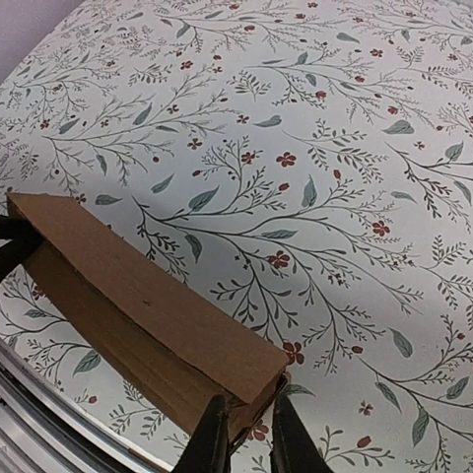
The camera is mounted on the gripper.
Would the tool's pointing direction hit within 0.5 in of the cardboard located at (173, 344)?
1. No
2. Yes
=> 1.
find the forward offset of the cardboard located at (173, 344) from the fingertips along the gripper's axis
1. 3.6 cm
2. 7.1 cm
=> 1.
